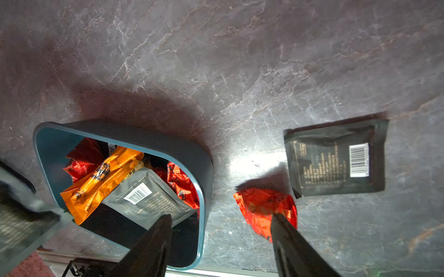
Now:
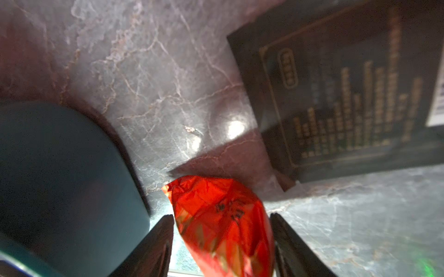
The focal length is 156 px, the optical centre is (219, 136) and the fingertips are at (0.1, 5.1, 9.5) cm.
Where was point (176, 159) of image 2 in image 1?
[241, 177]
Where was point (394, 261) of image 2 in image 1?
[350, 250]
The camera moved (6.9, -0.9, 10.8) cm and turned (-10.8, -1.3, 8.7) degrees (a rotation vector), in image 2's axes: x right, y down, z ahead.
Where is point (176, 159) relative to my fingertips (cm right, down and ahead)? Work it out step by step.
In image 1: (241, 177)
Lens distortion: small
With the camera's turn undone = (241, 177) rotated by (10.8, 1.3, -8.7) degrees = (248, 143)
Shift in x = 248 - 176 = 72 px
Pixels from centre = 248 - 219 = 29 px
Depth = (focal length * move right - pixels from centre * move ahead) / shift = (156 * 6.9 - 29 * 10.8) / 72 = (1076.4 - 313.2) / 72 = 763.2 / 72 = 10.6 cm
Right of the camera = (x - centre x) * depth / focal length = (176 - 219) * 10.6 / 156 = -2.9 cm
Down from the camera = (y - centre y) * depth / focal length = (159 - 136) * 10.6 / 156 = 1.6 cm
Offset = (right, down, depth) - fingertips = (-2.9, 1.6, 10.6) - (0.1, 5.1, 9.5) = (-3.0, -3.5, 1.1) cm
Between the fingers? no
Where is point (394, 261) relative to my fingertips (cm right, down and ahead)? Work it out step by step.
In image 1: (350, 250)
Lens distortion: small
With the camera's turn undone = (350, 250) rotated by (10.8, 1.3, -8.7) degrees = (355, 193)
Shift in y = 193 - 261 = -68 px
Pixels from centre = 193 - 136 = 57 px
Depth = (focal length * move down - pixels from centre * move ahead) / shift = (156 * (-0.9) - 57 * 10.8) / (-68) = (-140.4 - 615.6) / (-68) = -756 / (-68) = 11.1 cm
Right of the camera ~ 12.5 cm
Down from the camera ~ 8.3 cm
Offset = (right, down, depth) - fingertips = (12.5, 8.3, 11.1) - (0.1, 5.1, 9.5) = (12.4, 3.2, 1.6) cm
Between the fingers? no
